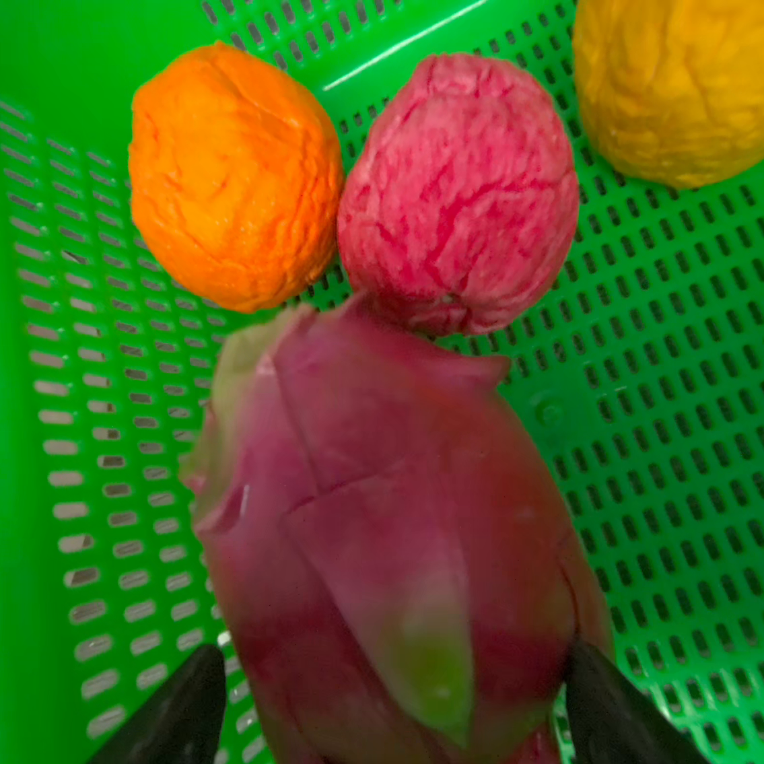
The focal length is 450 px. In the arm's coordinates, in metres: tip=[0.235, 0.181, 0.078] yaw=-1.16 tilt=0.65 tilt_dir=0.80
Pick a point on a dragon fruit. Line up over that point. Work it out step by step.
Dragon fruit: pixel (382, 532)
Spot straight below the gripper: (408, 664)
Offset right in the image: about 0.003 m
Offset up in the image: about 0.028 m
Image right, in the arm's axes = (cos(yaw), sin(yaw)) = (cos(-1.16), sin(-1.16)) = (0.399, -0.917)
Image up, in the arm's axes = (-sin(yaw), cos(yaw)) = (0.917, 0.399)
Move = offset right * image right + offset up * image up = 0.003 * (0.399, -0.917) + 0.028 * (0.917, 0.399) = (0.027, 0.008) m
Target = tip + move = (0.235, 0.181) + (0.027, 0.008) = (0.262, 0.189) m
Length of the move = sqrt(0.027^2 + 0.008^2) = 0.028 m
Lined up before the move (within 0.02 m)? 0.028 >= 0.02, so no
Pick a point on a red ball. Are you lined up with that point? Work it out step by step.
Red ball: pixel (459, 189)
Spot straight below the gripper: (408, 664)
Offset right in the image: about 0.010 m
Offset up in the image: about 0.101 m
Image right, in the arm's axes = (cos(yaw), sin(yaw)) = (cos(-1.16), sin(-1.16)) = (0.399, -0.917)
Image up, in the arm's axes = (-sin(yaw), cos(yaw)) = (0.917, 0.399)
Move = offset right * image right + offset up * image up = 0.010 * (0.399, -0.917) + 0.101 * (0.917, 0.399) = (0.097, 0.031) m
Target = tip + move = (0.235, 0.181) + (0.097, 0.031) = (0.332, 0.212) m
Length of the move = sqrt(0.097^2 + 0.031^2) = 0.102 m
Lined up (within 0.02 m)? 0.102 >= 0.02, so no
